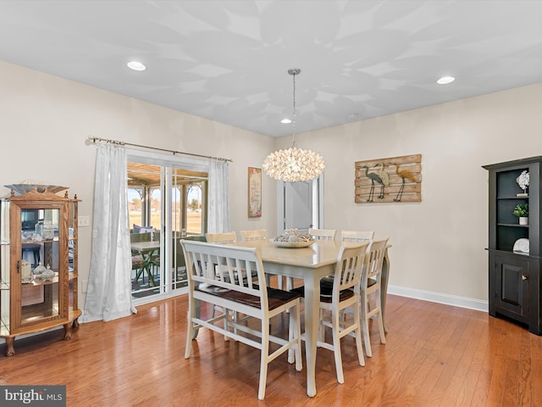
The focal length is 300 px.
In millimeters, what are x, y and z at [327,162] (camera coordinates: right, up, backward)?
(986, 719, -5336)

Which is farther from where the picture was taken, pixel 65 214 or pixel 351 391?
pixel 65 214

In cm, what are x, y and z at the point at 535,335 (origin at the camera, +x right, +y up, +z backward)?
(265, -132, -305)

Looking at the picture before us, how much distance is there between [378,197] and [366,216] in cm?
36

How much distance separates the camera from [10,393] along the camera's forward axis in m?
2.16

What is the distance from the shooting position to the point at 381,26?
2.38 metres

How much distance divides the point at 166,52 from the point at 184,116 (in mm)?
1792

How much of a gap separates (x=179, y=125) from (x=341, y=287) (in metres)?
3.38

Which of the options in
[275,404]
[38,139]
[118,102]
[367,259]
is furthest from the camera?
[118,102]

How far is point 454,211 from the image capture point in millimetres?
4055

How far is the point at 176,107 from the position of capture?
4.29 metres

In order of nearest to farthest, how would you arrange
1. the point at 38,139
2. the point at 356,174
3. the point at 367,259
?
the point at 367,259
the point at 38,139
the point at 356,174

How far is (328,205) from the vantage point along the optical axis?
5.32 m

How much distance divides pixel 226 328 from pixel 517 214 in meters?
3.43

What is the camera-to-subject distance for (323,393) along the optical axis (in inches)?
84.0

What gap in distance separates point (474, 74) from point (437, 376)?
2970 millimetres

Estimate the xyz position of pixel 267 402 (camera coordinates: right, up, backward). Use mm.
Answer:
(-25, -1325, -2033)

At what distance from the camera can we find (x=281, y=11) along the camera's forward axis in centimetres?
221

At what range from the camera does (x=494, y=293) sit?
3574 mm

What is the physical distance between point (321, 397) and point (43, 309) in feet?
8.77

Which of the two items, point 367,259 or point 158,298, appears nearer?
point 367,259

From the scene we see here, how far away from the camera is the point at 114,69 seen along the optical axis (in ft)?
10.2

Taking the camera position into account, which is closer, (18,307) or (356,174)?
(18,307)
